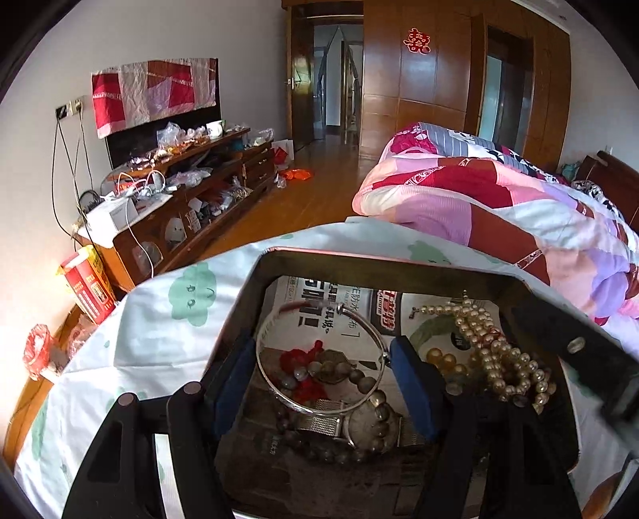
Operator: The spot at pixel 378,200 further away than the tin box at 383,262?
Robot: Yes
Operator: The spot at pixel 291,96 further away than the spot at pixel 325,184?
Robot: Yes
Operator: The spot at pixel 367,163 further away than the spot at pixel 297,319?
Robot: Yes
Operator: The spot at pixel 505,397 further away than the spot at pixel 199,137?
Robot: No
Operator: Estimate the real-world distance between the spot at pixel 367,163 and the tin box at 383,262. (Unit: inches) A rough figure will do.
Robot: About 110 in apart.
